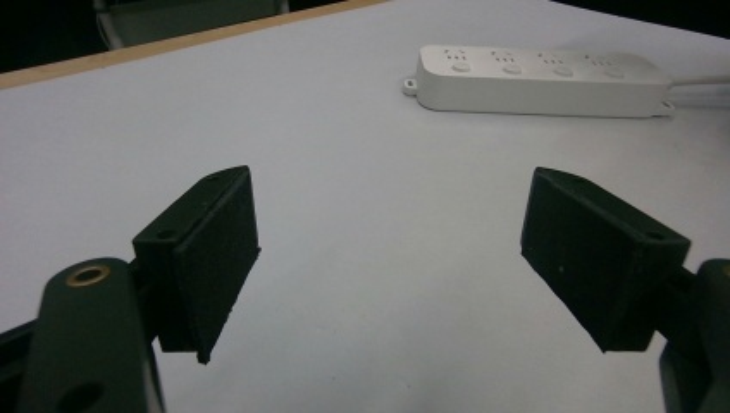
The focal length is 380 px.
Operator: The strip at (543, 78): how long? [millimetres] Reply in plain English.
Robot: From one end to the other, the strip at (543, 78) is roughly 206mm.
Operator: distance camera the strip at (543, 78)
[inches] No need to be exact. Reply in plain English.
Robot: Relative to the camera, the strip at (543, 78) sits at a depth of 12in.
